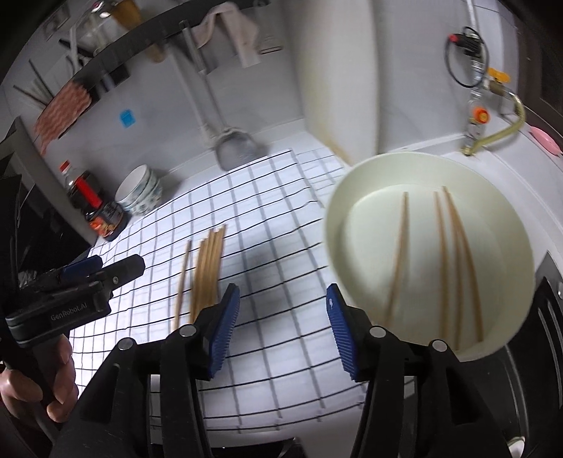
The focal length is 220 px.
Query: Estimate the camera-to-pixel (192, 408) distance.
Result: About 43 mm from the camera.
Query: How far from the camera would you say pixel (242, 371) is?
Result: Estimated at 221 mm.
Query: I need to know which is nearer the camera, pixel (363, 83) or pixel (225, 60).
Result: Pixel (363, 83) is in front.
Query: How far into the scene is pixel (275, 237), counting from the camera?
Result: I'd say 334 mm.
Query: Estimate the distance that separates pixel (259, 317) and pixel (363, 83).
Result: Roughly 357 mm in a straight line.
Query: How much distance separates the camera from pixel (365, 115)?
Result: 276 mm.
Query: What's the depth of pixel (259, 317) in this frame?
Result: Approximately 264 mm.
